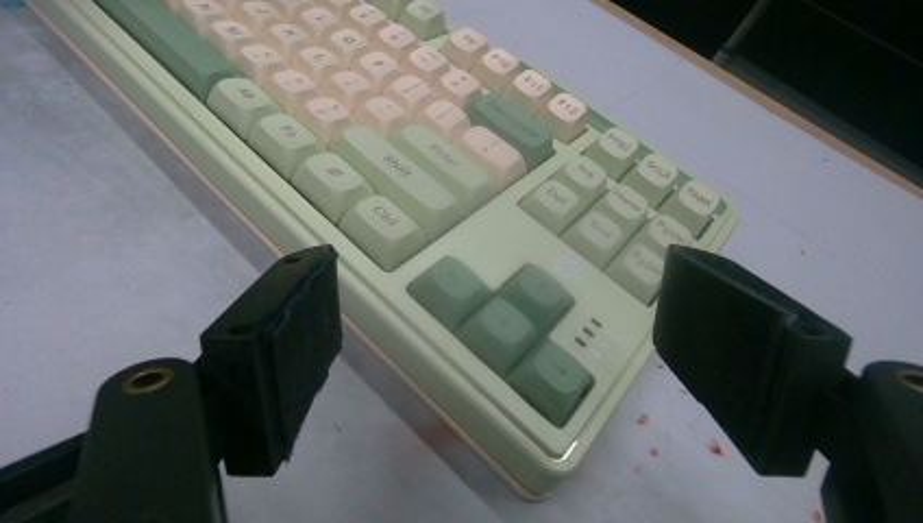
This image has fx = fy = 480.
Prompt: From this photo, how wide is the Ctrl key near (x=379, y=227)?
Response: 0.9 in

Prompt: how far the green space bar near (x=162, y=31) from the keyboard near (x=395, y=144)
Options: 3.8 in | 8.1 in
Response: 3.8 in

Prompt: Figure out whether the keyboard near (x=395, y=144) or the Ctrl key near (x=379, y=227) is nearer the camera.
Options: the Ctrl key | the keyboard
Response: the Ctrl key

